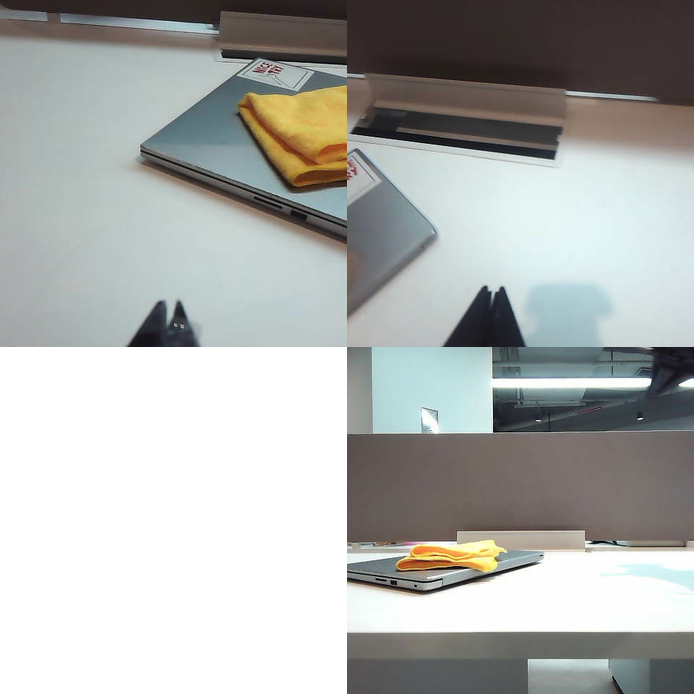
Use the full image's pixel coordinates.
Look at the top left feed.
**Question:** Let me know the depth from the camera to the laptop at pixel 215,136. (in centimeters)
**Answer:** 37.5

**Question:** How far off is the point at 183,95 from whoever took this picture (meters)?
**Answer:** 0.499

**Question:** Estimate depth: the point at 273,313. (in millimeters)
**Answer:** 237

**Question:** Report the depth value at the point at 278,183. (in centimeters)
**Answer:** 31.5

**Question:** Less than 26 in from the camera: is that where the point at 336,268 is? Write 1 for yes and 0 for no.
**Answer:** 1

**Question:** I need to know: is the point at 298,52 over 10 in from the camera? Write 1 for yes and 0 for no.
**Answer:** 1

